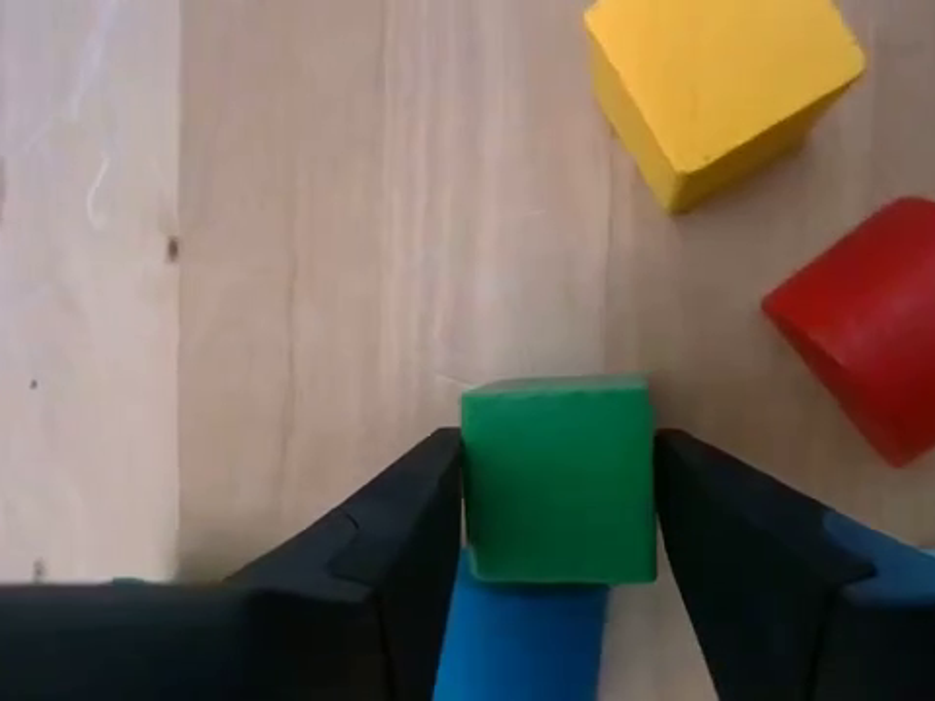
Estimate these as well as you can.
Turn the image a quarter turn anticlockwise: which of the red block at (918, 320) or the yellow cube at (719, 71) is then nearer the right-hand edge?
A. the red block B. the yellow cube

A

To push the yellow cube at (719, 71) toward the red block at (918, 320), should I put my hand on the left or right side of the yellow cube at (719, 71), as seen from the camera?
A. left B. right

A

If we keep only the pixel columns to the right of the red block at (918, 320)'s center, is the yellow cube at (719, 71)'s center kept?
A. no B. yes

A

If the image is read out row by row starting from the top, is the red block at (918, 320) reached after the green block at (556, 429)?
A. no B. yes

A

